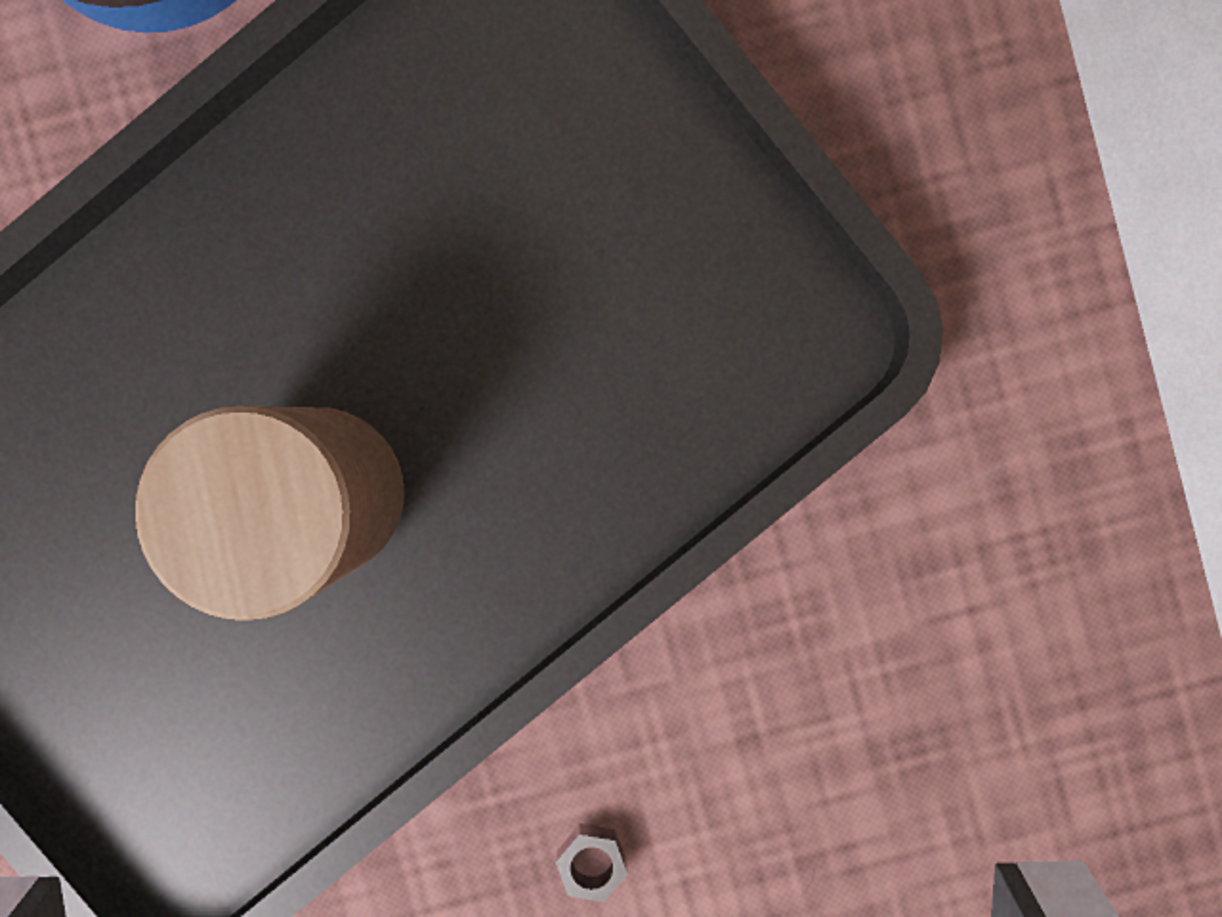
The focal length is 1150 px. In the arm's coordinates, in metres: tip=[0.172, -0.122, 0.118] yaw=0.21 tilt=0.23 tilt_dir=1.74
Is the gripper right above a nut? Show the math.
Nut: at (587, 883)
Going straight down, the gripper lands at: (566, 666)
Gap right in the image ~ 0.003 m
Gap up in the image ~ -0.048 m
Image right, in the arm's axes = (cos(yaw), sin(yaw)) = (cos(0.21), sin(0.21)) = (0.978, 0.208)
Image up, in the arm's axes = (-sin(yaw), cos(yaw)) = (-0.208, 0.978)
Move = gap right * image right + gap up * image up = 0.003 * (0.978, 0.208) + (-0.048) * (-0.208, 0.978) = (0.013, -0.046) m
Goal = tip + move = (0.172, -0.122) + (0.013, -0.046) = (0.185, -0.168) m
Distance to move = sqrt(0.013**2 + (-0.046)**2) = 0.048 m
Lined up (within 0.02 m)? 0.048 >= 0.02, so no
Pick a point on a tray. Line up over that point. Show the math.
Tray: at (516, 358)
Going straight down, the gripper lands at: (566, 666)
Gap right in the image ~ -0.010 m
Gap up in the image ~ 0.060 m
Image right, in the arm's axes = (cos(yaw), sin(yaw)) = (cos(0.21), sin(0.21)) = (0.978, 0.208)
Image up, in the arm's axes = (-sin(yaw), cos(yaw)) = (-0.208, 0.978)
Move = gap right * image right + gap up * image up = -0.010 * (0.978, 0.208) + 0.060 * (-0.208, 0.978) = (-0.022, 0.057) m
Goal = tip + move = (0.172, -0.122) + (-0.022, 0.057) = (0.150, -0.065) m
Distance to move = sqrt((-0.022)**2 + 0.057**2) = 0.061 m
Lined up to begin with (within 0.02 m)? 0.061 >= 0.02, so no
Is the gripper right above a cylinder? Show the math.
Cylinder: at (266, 507)
Going straight down, the gripper lands at: (566, 666)
Gap right in the image ~ -0.046 m
Gap up in the image ~ 0.034 m
Image right, in the arm's axes = (cos(yaw), sin(yaw)) = (cos(0.21), sin(0.21)) = (0.978, 0.208)
Image up, in the arm's axes = (-sin(yaw), cos(yaw)) = (-0.208, 0.978)
Move = gap right * image right + gap up * image up = -0.046 * (0.978, 0.208) + 0.034 * (-0.208, 0.978) = (-0.052, 0.024) m
Goal = tip + move = (0.172, -0.122) + (-0.052, 0.024) = (0.120, -0.098) m
Distance to move = sqrt((-0.052)**2 + 0.024**2) = 0.057 m
Lined up (within 0.02 m)? 0.057 >= 0.02, so no
